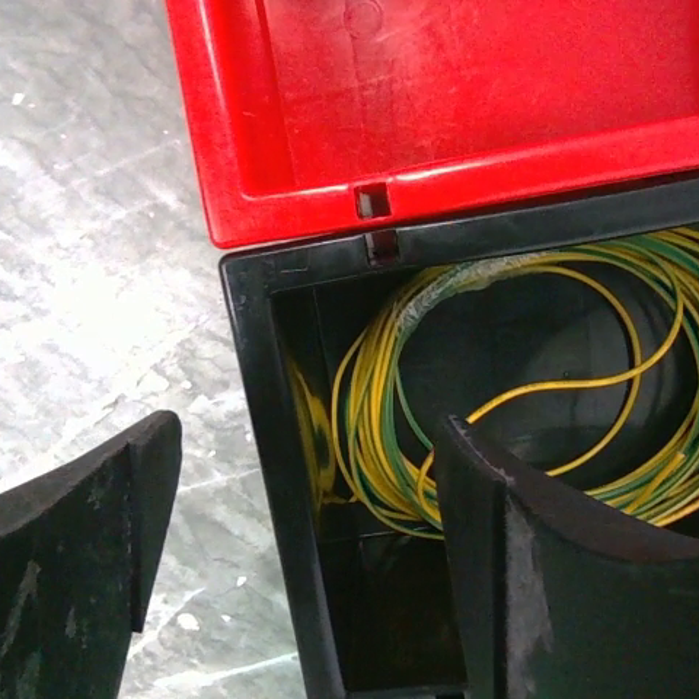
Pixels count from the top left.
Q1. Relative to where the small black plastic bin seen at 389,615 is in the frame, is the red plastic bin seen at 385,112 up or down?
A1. up

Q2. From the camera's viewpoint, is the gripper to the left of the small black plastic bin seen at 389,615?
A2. yes

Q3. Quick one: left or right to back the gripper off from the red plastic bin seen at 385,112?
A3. left

